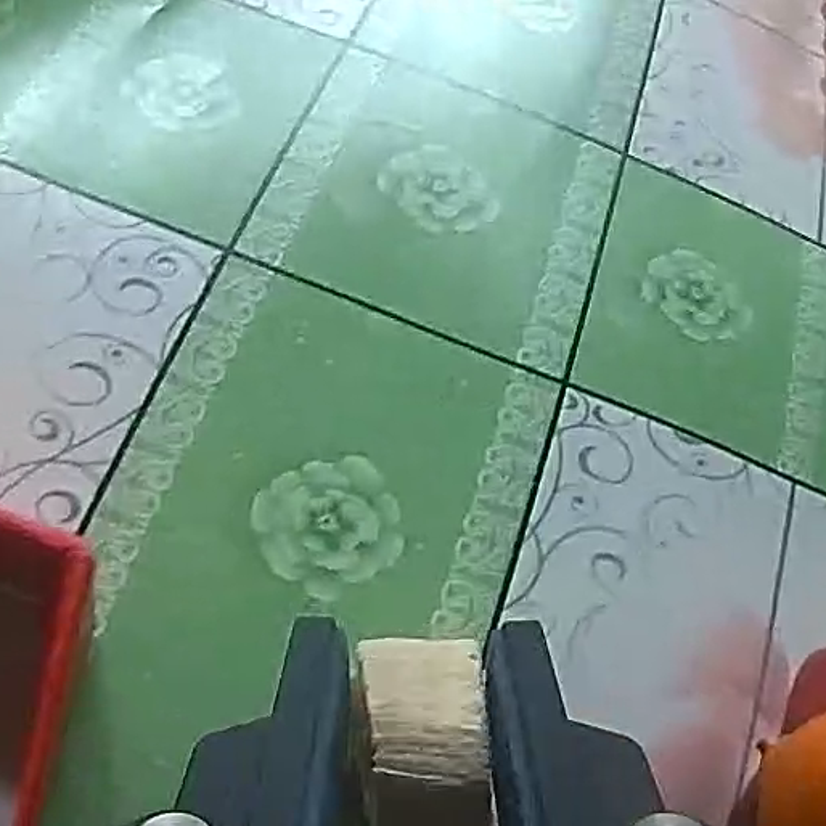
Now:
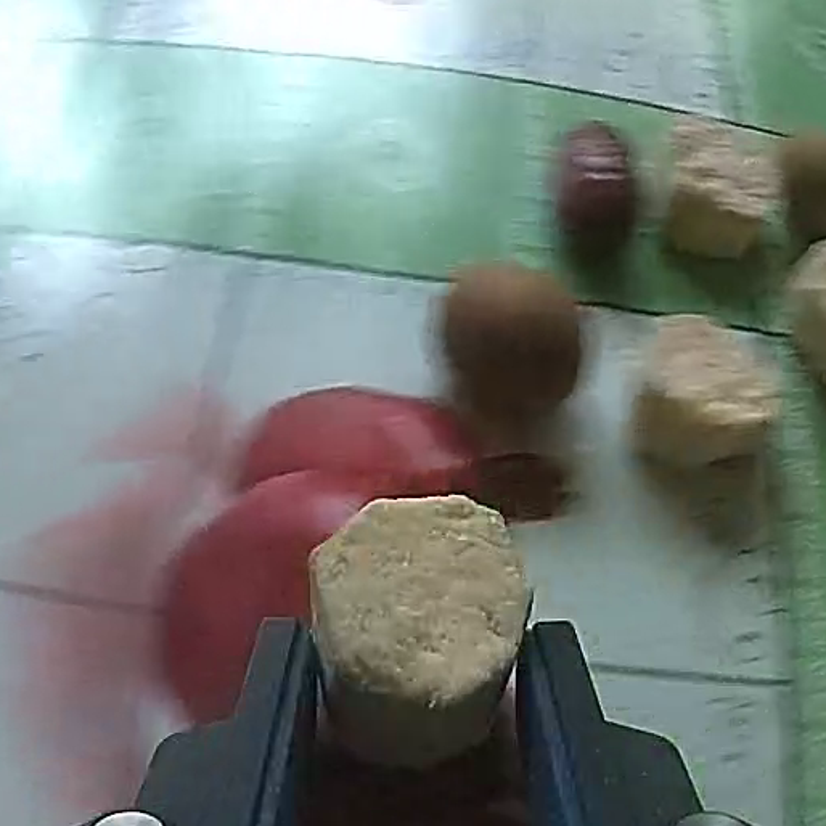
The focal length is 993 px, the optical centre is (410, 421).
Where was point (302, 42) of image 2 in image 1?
[811, 226]
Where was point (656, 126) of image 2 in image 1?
out of view
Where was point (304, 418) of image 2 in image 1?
out of view
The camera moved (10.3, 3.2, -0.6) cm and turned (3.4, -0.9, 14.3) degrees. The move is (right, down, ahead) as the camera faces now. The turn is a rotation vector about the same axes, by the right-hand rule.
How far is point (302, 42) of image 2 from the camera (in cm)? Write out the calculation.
In image 1: (811, 226)
Lens distortion: too large to triangulate
Depth by eye ≈ 20.8 cm
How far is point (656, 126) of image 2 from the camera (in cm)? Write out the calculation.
In image 1: out of view, so can't triangulate
Depth by eye ≈ 20.6 cm
